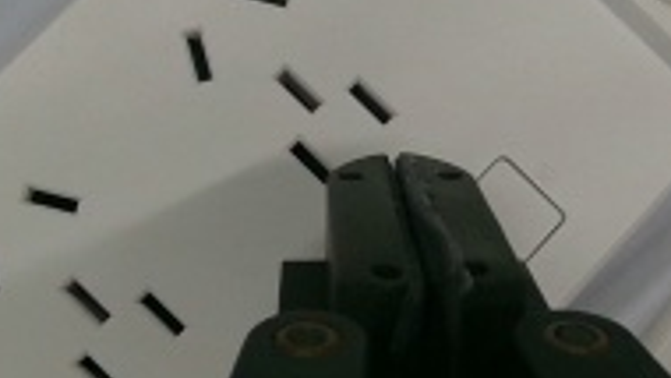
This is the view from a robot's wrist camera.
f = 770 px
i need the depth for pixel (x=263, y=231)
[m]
0.113 m
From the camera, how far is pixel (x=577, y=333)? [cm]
7.5 cm
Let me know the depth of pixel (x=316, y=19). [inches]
4.6 in
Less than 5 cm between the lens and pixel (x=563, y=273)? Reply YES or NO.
NO
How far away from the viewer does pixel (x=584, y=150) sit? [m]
0.116 m
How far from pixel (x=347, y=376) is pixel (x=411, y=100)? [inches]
2.3 in
